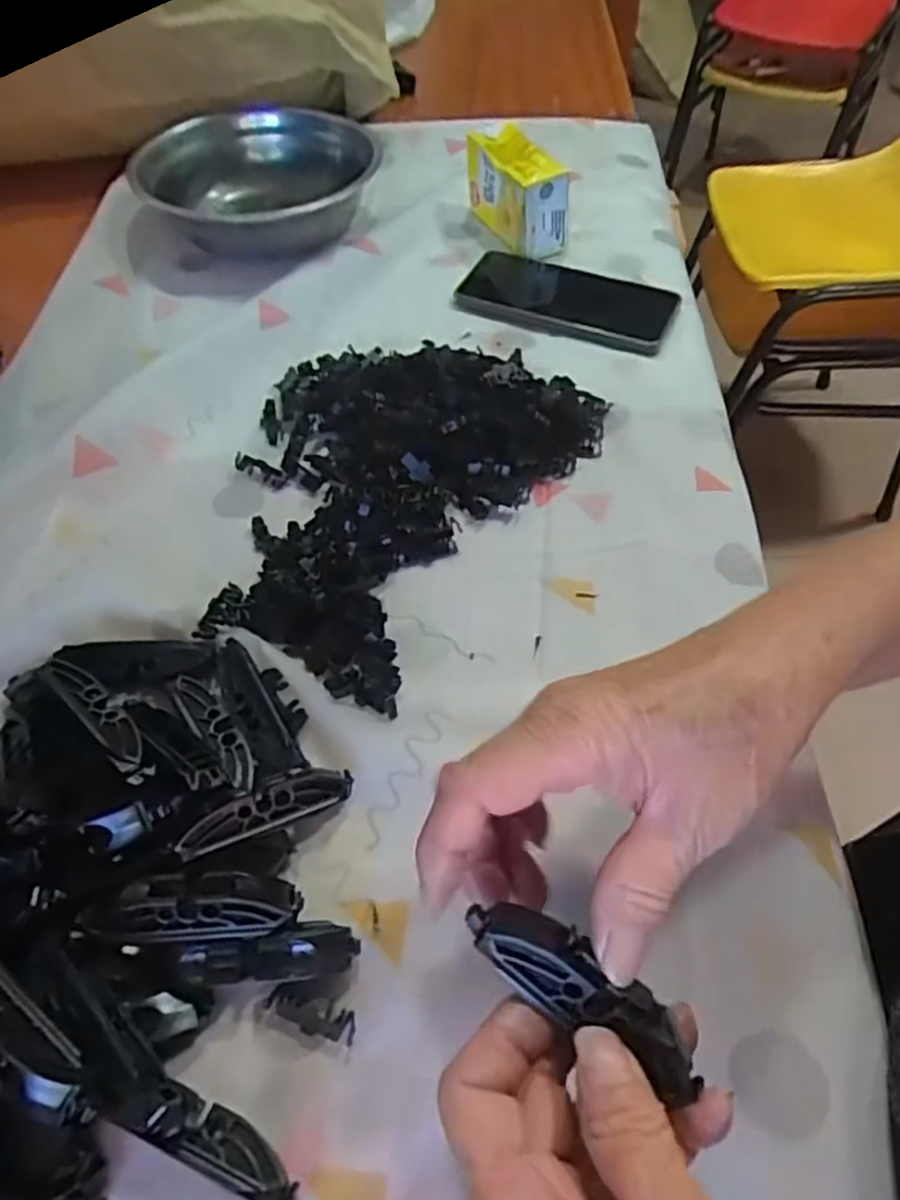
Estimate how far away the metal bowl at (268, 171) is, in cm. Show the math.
Opposite edges: (126, 171), (378, 155)
Actual size ≈ 22.8 cm
Size in the image = √((378 - 126)² + (171 - 155)²) = 253 px
Focal length ≈ 720 px
Depth = focal length · actual size / size in the image = 720 · 22.8 / 253 = 64.9 cm
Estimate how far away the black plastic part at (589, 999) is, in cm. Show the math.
Opposite edges: (472, 904), (703, 1090)
Actual size ≈ 9.0 cm
Size in the image = √((703 - 472)² + (1090 - 904)²) = 297 px
Depth = focal length · actual size / size in the image = 720 · 9.0 / 297 = 21.8 cm
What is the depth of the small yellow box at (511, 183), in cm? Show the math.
Opposite edges: (515, 125), (515, 254)
Actual size ≈ 10.9 cm
Size in the image = 254 - 125 = 129 px
Depth = focal length · actual size / size in the image = 720 · 10.9 / 129 = 60.8 cm
